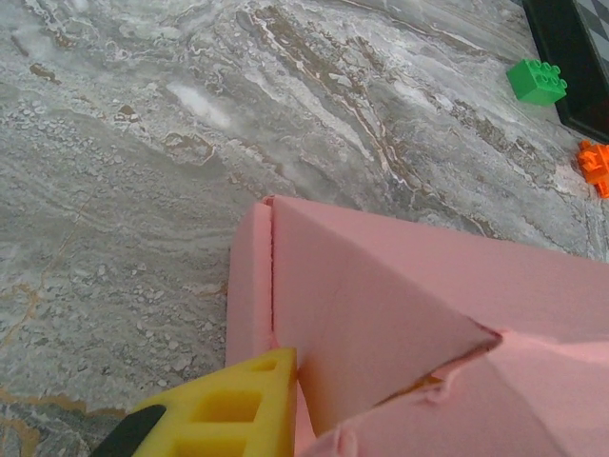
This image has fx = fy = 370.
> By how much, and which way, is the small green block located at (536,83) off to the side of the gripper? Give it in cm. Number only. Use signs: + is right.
+19.4
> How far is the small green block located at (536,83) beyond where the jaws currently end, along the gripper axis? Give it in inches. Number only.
11.0
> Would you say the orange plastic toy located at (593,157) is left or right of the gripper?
right
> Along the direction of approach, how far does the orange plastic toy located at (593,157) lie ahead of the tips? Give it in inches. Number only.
10.5
